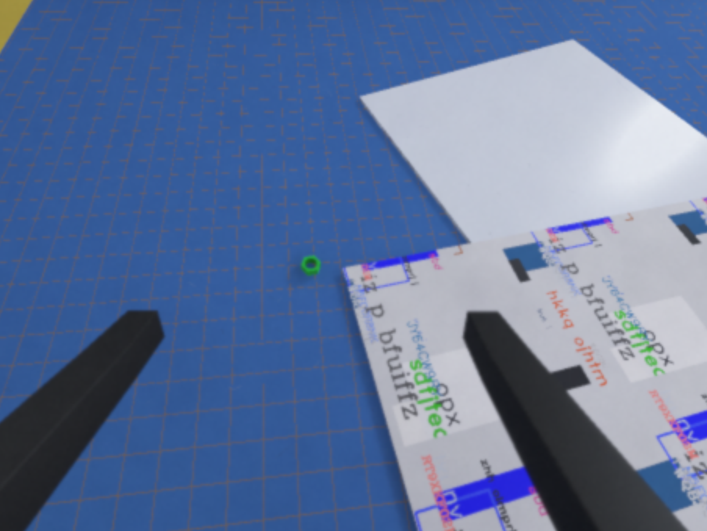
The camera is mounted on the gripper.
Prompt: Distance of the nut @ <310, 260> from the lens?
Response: 20.9 cm.

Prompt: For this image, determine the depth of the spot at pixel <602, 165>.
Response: 26.6 cm.

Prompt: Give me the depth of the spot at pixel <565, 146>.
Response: 27.3 cm.

